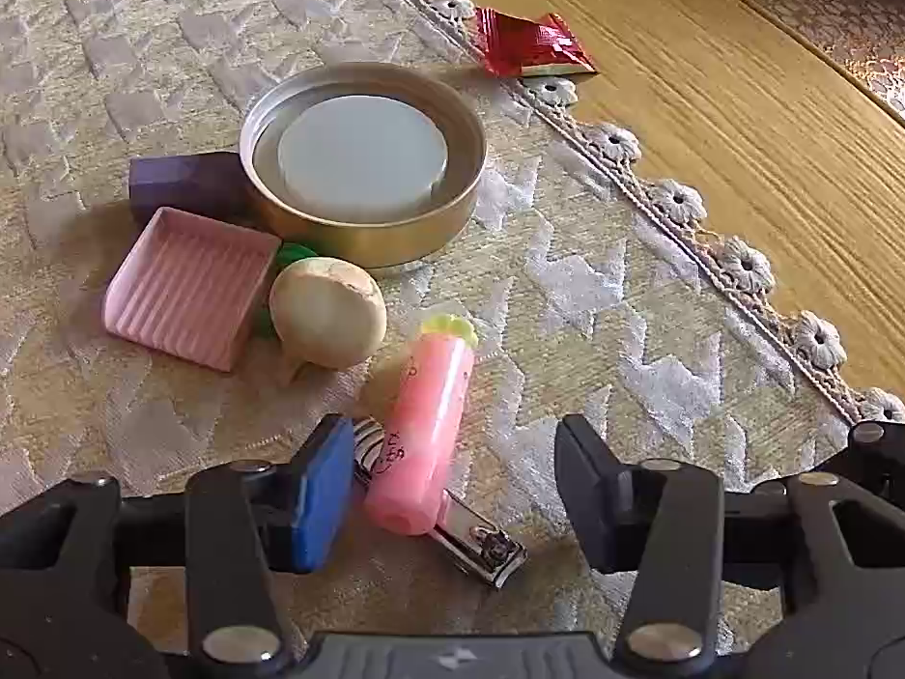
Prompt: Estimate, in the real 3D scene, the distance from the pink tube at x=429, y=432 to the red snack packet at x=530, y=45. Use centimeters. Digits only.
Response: 16.8

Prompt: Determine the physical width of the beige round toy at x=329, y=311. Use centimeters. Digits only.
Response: 3.0

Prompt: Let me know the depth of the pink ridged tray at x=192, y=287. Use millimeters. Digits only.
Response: 199

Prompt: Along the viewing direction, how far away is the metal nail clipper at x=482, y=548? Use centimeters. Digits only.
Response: 16.3

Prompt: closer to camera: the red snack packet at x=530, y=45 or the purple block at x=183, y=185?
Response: purple block

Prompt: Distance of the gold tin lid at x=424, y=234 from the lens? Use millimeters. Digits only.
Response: 204

